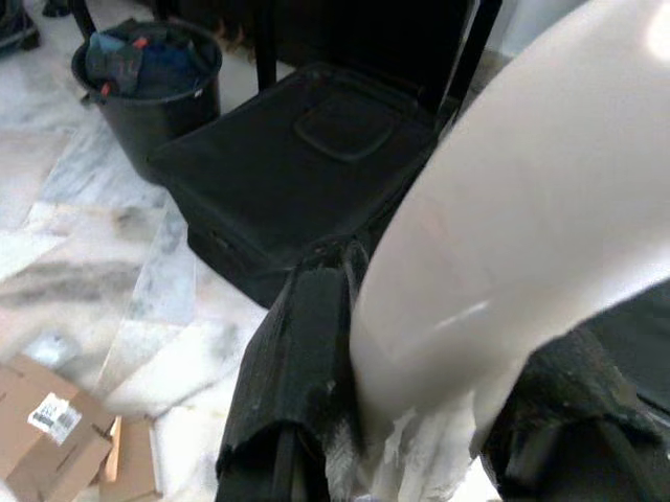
<question>Which is the more distant of the point at (129, 116) and the point at (214, 439)?</question>
<answer>point at (129, 116)</answer>
<question>Do you think the point at (151, 243) or the point at (142, 413) is closer to the camera?</question>
<answer>point at (142, 413)</answer>
<question>Please tell me whether the point at (523, 164) or the point at (345, 117) is farther from the camera.</question>
<answer>point at (345, 117)</answer>
<question>Report the depth value at the point at (18, 242). Use cm. Leave out the unit.</question>
<answer>92.2</answer>
